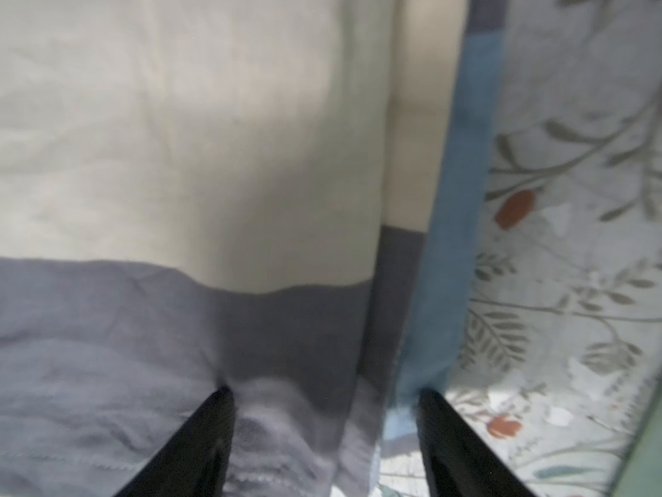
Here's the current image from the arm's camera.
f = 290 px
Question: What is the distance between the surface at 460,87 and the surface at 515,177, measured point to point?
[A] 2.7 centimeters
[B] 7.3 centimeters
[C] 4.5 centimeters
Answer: [A]

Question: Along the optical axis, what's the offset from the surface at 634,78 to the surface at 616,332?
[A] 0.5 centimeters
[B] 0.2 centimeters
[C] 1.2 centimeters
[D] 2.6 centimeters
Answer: [D]

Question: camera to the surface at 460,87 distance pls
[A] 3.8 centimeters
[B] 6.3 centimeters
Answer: [B]

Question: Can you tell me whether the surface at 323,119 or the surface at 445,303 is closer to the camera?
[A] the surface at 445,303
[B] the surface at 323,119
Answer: [B]

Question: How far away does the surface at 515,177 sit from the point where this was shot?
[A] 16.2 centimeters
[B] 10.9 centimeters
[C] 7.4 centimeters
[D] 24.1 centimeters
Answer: [C]

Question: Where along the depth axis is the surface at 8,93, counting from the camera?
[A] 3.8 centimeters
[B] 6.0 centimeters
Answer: [B]

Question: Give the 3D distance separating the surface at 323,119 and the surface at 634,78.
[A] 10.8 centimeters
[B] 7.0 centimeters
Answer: [B]

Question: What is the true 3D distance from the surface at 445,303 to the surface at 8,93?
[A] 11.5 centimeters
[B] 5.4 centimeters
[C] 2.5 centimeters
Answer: [A]

